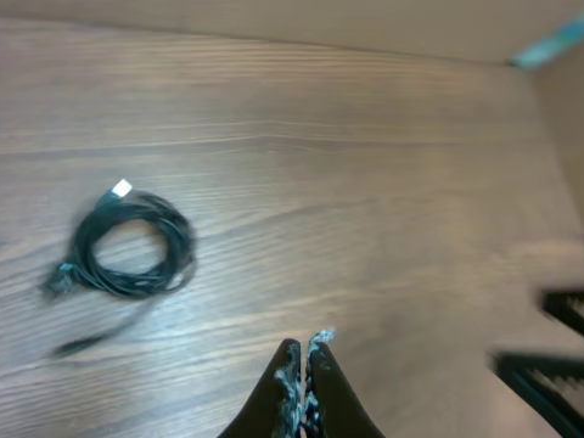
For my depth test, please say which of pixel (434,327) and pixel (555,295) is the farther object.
pixel (434,327)

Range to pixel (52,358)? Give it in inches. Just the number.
15.1

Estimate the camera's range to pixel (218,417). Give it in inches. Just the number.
16.7

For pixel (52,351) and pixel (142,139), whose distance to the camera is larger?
pixel (142,139)

